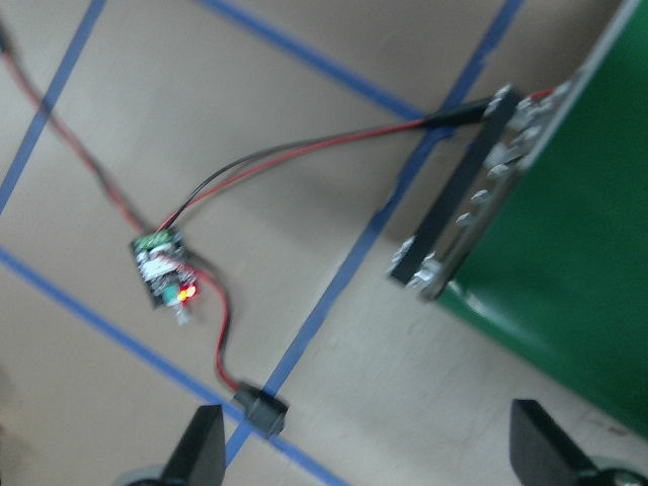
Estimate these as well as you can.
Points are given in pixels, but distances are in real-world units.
From the point at (469,365) to the point at (54,158) it is 32 cm.
The straight-line distance between the point at (580,129) and the point at (618,248) is 6 cm.
Relative to the camera, the point at (103,51) sits at a depth of 32 cm.
Judging by eye, the point at (618,248) is 22 cm from the camera.
